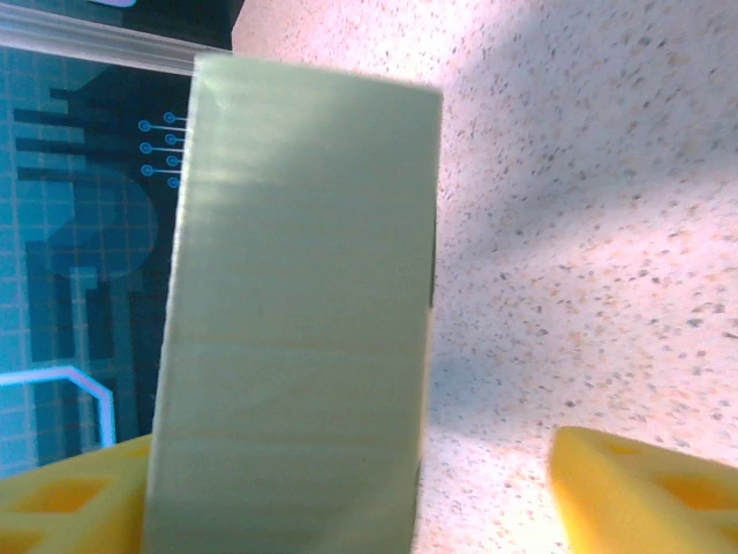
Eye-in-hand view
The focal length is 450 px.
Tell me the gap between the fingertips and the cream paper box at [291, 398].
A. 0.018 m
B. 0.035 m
B. 0.035 m
